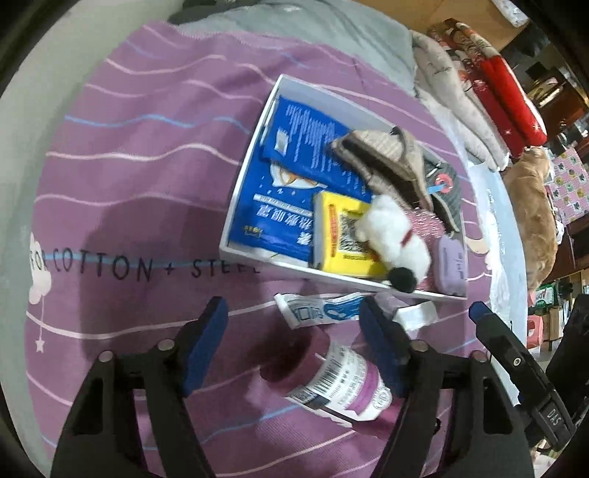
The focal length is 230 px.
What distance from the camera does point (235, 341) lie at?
0.460 ft

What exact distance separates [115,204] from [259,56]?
0.218m

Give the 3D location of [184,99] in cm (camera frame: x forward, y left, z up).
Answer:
(15.4, 9.4, 12.6)

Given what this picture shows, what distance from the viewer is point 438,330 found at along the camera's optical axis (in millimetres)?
211

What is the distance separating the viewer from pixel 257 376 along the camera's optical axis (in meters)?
0.140

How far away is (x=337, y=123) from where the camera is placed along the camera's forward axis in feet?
0.761

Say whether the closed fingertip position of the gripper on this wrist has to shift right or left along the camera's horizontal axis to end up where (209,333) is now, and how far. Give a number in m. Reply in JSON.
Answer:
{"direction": "left", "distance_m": 0.034}

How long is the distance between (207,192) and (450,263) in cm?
23.4

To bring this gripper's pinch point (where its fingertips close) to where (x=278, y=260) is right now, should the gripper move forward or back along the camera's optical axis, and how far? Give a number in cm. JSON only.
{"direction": "forward", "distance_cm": 4.8}

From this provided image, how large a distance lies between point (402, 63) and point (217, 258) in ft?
2.448

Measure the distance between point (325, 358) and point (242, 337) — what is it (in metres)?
0.058

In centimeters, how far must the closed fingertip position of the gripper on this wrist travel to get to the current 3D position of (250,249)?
5.9

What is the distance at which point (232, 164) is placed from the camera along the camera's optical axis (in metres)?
0.176

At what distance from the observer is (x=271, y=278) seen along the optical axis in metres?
0.164

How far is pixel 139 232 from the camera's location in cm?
11.3

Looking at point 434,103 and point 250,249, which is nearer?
point 250,249

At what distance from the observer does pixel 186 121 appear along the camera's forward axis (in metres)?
0.155

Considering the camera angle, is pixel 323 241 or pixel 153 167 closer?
pixel 153 167

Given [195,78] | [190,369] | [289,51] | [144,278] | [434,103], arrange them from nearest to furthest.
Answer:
1. [190,369]
2. [144,278]
3. [195,78]
4. [289,51]
5. [434,103]

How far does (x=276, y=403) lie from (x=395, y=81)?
690mm

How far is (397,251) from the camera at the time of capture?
15.9 centimetres

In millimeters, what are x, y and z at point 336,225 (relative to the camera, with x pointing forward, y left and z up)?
(178, -35, 14)

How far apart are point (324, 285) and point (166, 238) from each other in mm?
120

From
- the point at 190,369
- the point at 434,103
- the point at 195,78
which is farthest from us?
the point at 434,103

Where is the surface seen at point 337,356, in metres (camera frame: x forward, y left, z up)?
(0.126, -0.028, -0.071)

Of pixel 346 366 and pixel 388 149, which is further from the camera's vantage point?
pixel 388 149

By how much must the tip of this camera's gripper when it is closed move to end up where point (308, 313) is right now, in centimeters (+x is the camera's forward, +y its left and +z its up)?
(2.3, -1.2, -1.6)
